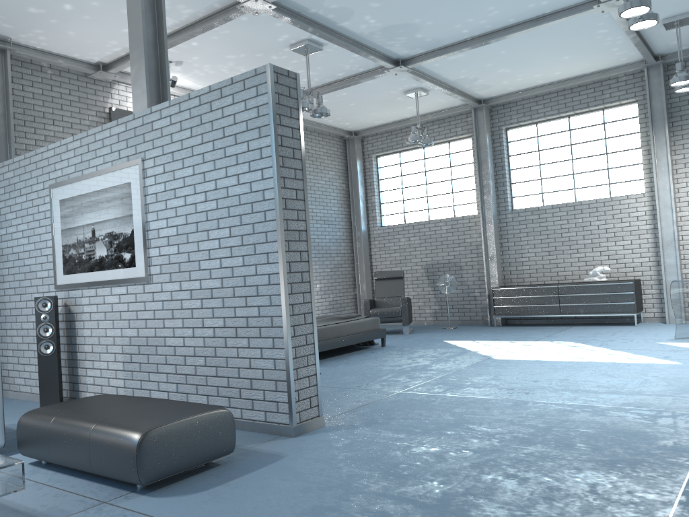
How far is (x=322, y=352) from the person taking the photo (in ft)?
27.5

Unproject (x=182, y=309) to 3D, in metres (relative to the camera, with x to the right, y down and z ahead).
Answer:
(-1.25, 0.39, 4.61)

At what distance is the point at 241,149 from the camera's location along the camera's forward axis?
4.19 m

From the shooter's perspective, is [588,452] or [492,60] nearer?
[588,452]

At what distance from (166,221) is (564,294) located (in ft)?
22.8

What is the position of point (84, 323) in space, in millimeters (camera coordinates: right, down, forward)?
(-2370, 592, 5438)

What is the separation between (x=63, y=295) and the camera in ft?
18.5

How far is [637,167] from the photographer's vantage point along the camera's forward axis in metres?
9.51

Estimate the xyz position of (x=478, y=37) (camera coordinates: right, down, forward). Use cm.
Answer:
(171, -284, 766)

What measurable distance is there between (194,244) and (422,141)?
20.1ft

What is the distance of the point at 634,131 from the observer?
31.3 ft

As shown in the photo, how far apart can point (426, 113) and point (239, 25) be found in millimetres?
5182

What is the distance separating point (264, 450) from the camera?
145 inches

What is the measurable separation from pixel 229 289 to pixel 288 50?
14.7 feet

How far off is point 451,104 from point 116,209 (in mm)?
7280

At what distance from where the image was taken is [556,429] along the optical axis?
3681 millimetres

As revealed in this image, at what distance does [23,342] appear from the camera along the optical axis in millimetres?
6126

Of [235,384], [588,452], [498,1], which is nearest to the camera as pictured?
[588,452]

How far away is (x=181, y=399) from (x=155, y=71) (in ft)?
8.97

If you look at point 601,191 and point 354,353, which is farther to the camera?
point 601,191

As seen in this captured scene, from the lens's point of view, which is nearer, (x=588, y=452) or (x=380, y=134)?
(x=588, y=452)

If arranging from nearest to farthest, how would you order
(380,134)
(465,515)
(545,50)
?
(465,515) → (545,50) → (380,134)

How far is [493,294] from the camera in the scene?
10.2m
